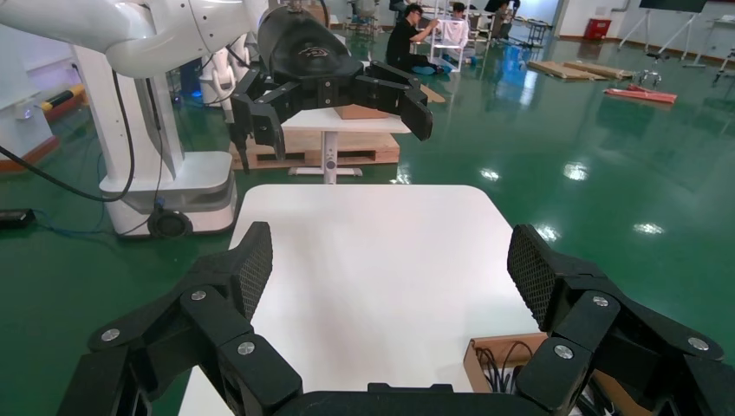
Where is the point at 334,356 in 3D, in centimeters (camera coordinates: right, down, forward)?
(-4.8, 19.9, 52.0)

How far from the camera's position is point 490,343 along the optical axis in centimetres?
47.6

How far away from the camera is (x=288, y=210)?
32.08 inches

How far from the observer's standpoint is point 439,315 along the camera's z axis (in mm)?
576

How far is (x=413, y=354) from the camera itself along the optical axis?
52.0 centimetres

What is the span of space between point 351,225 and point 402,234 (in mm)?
105

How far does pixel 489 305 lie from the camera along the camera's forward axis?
588 millimetres

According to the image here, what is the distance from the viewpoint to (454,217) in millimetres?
786

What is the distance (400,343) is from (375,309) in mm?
70

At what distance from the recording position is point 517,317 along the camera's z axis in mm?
569

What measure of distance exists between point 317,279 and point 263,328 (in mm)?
125

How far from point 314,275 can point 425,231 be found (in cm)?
23.8

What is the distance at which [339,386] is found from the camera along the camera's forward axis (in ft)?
1.58

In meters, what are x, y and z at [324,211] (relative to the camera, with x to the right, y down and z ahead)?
(-0.096, -0.003, 0.811)

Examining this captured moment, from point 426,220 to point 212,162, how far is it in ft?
4.49

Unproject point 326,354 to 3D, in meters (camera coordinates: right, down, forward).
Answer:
(-0.060, 0.197, 0.522)

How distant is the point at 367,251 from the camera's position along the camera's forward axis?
703 millimetres

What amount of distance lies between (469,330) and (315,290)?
24.8 cm
